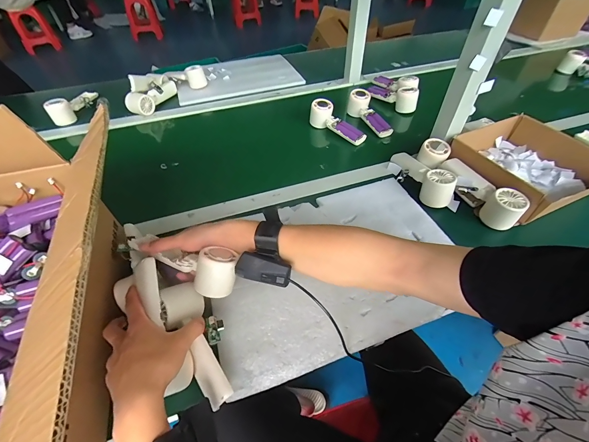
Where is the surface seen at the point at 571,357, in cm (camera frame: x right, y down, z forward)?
(20.0, 9.8, 20.3)

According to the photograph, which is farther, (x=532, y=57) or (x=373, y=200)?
(x=532, y=57)

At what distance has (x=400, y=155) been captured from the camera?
2.061 ft

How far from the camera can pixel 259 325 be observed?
401 millimetres

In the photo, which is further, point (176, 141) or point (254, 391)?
point (176, 141)

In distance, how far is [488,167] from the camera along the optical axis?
1.708 feet

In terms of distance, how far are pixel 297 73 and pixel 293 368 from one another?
2.964 feet

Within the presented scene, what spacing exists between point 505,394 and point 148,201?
40.96 inches

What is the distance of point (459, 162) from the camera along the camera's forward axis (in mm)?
565

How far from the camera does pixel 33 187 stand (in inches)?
16.27

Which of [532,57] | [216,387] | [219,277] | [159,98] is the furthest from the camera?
[532,57]

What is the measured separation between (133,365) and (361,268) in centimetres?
26.4

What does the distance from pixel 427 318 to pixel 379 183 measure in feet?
0.92

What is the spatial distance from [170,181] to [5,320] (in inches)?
28.47

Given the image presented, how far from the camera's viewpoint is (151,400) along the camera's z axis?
25.7 centimetres

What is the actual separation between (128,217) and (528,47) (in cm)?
162.9

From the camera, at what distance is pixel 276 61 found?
40.73 inches

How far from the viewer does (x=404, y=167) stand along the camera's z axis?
0.60m

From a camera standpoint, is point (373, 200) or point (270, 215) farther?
point (373, 200)

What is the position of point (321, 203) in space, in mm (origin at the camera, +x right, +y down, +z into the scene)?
(52, -34, 550)

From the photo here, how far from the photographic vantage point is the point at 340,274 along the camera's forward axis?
35.8 centimetres

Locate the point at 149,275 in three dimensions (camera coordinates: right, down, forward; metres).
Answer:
(-0.189, 0.070, 0.367)

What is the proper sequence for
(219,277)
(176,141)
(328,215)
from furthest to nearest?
(176,141) → (328,215) → (219,277)
